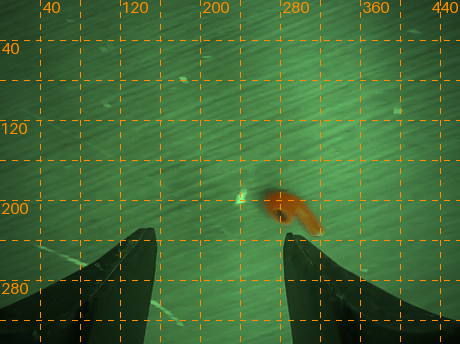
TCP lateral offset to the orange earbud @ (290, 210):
Right: 3 cm
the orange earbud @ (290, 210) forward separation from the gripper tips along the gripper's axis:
3 cm
